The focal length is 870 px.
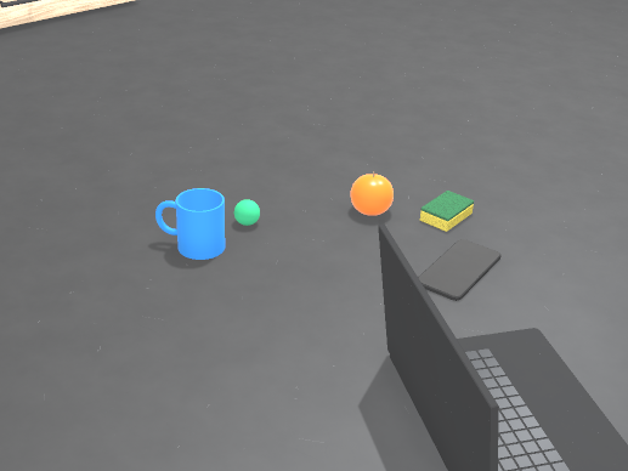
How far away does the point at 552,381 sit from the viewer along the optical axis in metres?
1.118

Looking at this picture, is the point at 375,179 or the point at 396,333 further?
the point at 375,179

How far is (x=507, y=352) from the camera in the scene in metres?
1.165

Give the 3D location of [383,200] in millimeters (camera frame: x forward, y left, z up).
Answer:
(1447, -116, 58)

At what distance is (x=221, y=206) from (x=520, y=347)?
0.488 meters

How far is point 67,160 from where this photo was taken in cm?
161.1

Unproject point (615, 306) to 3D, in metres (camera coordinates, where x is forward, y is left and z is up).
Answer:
(1.286, -0.448, -0.106)

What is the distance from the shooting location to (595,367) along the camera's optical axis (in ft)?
3.823

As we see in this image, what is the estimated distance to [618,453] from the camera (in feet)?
3.329

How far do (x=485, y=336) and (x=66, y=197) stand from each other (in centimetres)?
75.7

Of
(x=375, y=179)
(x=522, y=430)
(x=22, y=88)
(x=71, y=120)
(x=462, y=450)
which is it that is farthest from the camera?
(x=22, y=88)

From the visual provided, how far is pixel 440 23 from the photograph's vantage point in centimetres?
239.7

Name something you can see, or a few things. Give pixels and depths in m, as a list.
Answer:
- sponge [446, 210]: 1.457 m
- laptop [538, 426]: 1.048 m
- phone [458, 270]: 1.338 m
- ball [247, 213]: 1.414 m

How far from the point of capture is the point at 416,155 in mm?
1688

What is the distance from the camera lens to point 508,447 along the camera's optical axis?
101.5 cm

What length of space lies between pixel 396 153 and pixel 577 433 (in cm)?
78.2

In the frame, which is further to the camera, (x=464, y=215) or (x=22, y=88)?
(x=22, y=88)

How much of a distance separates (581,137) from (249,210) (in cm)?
77.7
